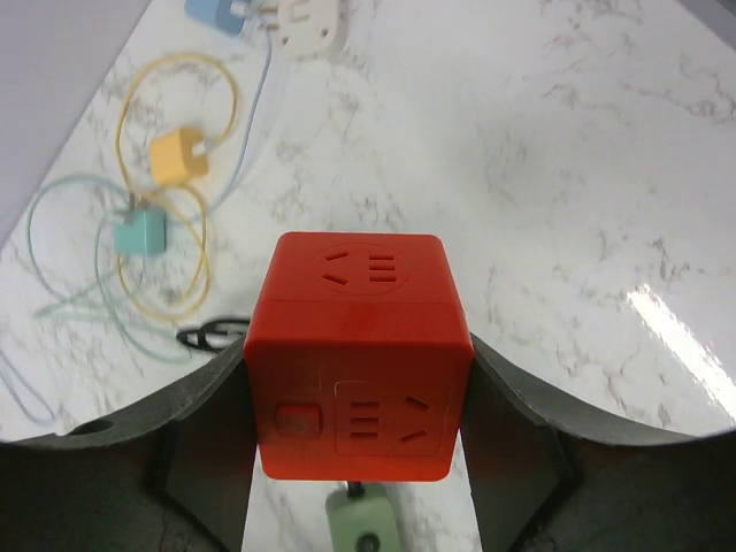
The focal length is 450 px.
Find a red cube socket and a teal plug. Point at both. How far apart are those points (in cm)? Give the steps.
Red cube socket: at (359, 345), depth ≈ 11.2 cm
Teal plug: at (142, 234), depth ≈ 40.6 cm
Difference in the image plane ≈ 20.9 cm
Depth difference = 40.6 - 11.2 = 29.4 cm
Straight-line distance = √(difference in the image plane² + depth difference²) = √(20.9² + 29.4²) = 36.1 cm
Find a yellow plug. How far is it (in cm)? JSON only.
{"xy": [185, 155], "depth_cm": 38.5}
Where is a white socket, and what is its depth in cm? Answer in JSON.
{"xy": [306, 23], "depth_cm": 33.6}
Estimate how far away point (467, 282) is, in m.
0.30
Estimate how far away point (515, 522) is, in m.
0.09
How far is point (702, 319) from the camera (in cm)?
24.5
